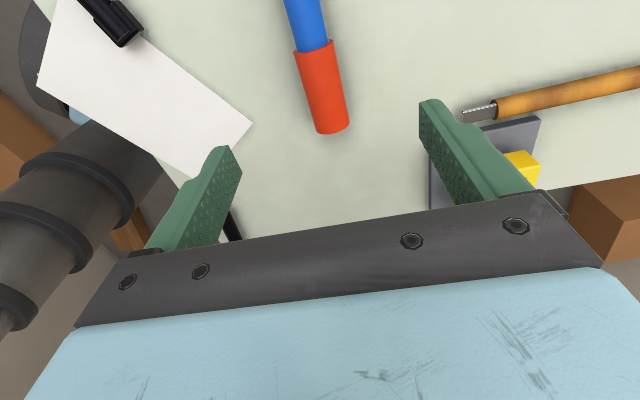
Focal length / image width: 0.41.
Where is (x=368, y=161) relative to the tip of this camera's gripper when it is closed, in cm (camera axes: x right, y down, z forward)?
(4.4, -0.4, 10.9)

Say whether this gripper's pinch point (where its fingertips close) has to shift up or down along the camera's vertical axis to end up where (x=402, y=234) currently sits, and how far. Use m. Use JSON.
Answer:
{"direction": "down", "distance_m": 0.040}

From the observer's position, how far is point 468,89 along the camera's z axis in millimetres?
214

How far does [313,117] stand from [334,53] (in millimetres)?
46

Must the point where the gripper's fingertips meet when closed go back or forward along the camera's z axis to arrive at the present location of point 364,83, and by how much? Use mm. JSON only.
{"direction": "forward", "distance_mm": 62}

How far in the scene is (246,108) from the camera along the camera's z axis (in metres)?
0.225

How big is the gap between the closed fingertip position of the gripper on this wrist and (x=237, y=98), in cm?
10.9

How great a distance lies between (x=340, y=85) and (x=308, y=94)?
0.023 metres

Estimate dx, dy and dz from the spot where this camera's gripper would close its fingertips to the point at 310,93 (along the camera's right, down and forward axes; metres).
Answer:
(-0.008, -0.042, 0.042)

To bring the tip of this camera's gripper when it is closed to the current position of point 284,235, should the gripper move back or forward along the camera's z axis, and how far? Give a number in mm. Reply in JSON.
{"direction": "back", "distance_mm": 79}

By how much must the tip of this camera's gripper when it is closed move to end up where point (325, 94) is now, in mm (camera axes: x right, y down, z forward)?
(3, -40, 40)

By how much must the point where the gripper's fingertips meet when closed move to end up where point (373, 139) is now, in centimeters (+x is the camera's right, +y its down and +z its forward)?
(4.6, -2.1, 9.3)

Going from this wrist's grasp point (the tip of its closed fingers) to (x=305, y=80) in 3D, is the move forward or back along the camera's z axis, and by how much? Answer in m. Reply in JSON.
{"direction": "forward", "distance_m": 0.038}

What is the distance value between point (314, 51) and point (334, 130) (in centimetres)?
5.6

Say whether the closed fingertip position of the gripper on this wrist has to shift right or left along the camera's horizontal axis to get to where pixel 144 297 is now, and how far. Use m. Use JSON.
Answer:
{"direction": "left", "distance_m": 0.043}

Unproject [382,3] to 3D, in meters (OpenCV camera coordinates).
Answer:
(0.040, -0.127, 0.178)

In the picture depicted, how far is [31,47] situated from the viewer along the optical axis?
565 mm

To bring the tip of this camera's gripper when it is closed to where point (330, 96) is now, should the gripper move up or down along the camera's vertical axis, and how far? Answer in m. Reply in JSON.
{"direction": "up", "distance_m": 0.040}

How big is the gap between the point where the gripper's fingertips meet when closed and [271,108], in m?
0.096

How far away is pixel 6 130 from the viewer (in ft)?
3.128
